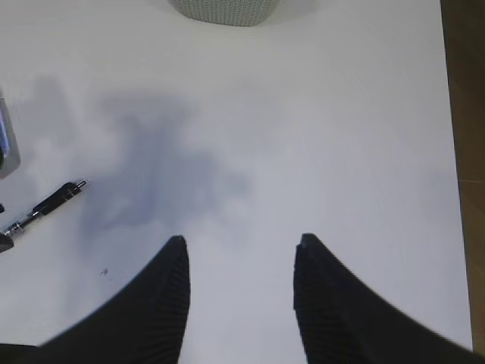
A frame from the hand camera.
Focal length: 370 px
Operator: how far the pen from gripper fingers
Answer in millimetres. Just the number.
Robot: 326
